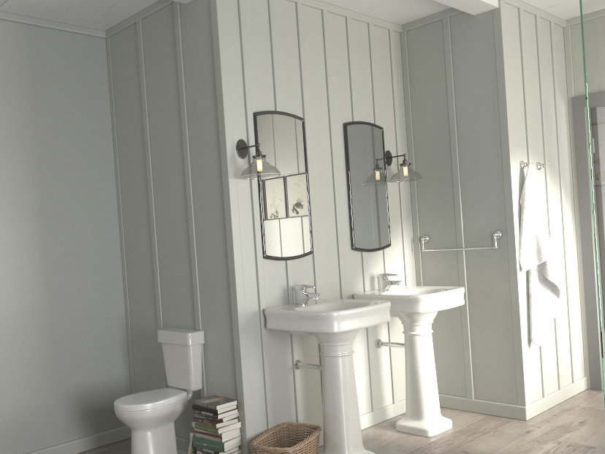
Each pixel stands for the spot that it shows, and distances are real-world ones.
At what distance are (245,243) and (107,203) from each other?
123 centimetres

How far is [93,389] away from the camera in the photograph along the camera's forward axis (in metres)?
4.11

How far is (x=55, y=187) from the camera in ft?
13.2

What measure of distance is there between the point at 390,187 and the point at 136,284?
1.90 meters

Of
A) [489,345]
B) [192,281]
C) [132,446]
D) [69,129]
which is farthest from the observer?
[489,345]

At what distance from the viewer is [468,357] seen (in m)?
4.56

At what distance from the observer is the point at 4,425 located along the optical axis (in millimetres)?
3668

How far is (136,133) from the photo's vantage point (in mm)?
4158

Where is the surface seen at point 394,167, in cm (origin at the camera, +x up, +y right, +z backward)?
(43, 66, -471)

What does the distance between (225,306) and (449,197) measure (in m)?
1.90

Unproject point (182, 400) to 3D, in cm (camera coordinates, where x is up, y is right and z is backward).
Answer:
(-100, -69, -365)

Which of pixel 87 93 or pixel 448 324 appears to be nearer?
pixel 87 93

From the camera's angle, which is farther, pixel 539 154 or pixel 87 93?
pixel 539 154

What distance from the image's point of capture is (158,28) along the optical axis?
3.94 meters

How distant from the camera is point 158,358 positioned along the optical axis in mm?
4087

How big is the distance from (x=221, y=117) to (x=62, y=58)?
4.37ft

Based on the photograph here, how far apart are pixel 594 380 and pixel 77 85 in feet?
14.1

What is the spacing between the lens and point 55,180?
4021mm

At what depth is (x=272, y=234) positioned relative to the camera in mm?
3744

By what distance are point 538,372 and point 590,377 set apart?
80 cm

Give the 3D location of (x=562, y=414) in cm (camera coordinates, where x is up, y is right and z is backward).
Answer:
(-125, 172, -442)

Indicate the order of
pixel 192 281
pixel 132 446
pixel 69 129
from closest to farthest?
pixel 132 446 < pixel 192 281 < pixel 69 129

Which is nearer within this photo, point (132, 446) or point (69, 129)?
point (132, 446)
